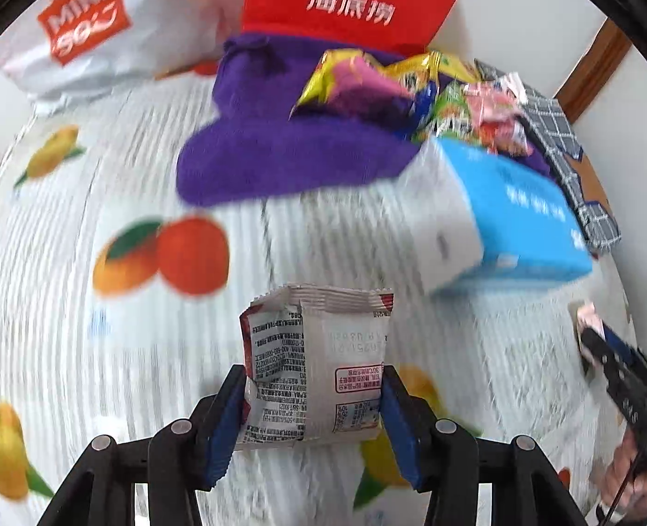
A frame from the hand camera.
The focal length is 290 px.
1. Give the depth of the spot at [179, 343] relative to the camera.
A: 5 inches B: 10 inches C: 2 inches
A
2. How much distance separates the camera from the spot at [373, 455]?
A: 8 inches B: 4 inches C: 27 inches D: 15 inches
B
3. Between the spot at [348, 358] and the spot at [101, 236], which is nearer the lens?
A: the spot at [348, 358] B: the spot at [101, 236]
A
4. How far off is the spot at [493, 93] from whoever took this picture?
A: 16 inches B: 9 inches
B
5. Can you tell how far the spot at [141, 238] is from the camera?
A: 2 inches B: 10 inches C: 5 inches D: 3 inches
C
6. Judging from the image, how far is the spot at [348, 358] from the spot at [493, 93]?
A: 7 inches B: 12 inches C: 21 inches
B
